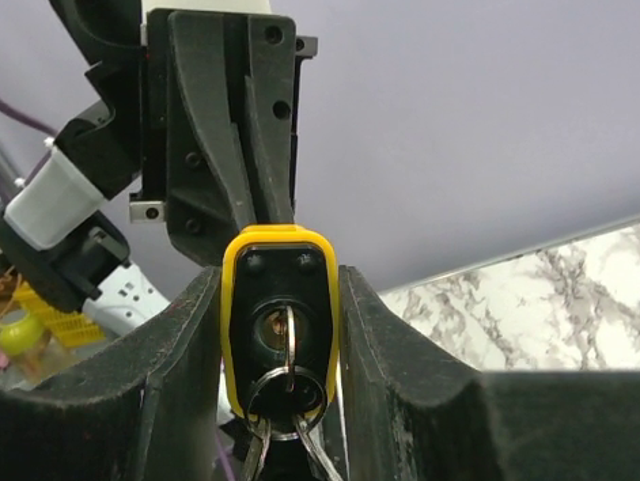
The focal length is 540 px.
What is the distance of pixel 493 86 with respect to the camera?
71.3 cm

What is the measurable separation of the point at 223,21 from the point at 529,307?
64.8 centimetres

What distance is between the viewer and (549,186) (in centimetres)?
81.9

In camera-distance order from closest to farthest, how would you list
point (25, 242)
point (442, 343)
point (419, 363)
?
point (419, 363) → point (25, 242) → point (442, 343)

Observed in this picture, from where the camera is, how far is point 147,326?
0.329 feet

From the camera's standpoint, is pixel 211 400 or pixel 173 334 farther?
pixel 211 400

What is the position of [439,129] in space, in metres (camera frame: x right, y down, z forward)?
(0.167, -0.155, 0.742)

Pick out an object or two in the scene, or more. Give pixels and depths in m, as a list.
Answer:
- key (287, 349): 0.129 m

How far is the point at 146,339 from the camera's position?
0.094 meters

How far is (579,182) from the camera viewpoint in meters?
0.822

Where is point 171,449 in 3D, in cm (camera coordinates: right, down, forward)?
(-2.4, 3.3, 8.6)

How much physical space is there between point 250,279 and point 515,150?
28.60 inches

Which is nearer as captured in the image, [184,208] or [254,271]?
[254,271]

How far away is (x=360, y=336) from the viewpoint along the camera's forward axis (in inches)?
3.82

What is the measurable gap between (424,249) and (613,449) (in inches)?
33.24

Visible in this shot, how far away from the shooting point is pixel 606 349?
660 millimetres

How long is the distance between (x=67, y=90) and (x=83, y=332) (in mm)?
456

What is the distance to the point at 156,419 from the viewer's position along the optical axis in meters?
0.077
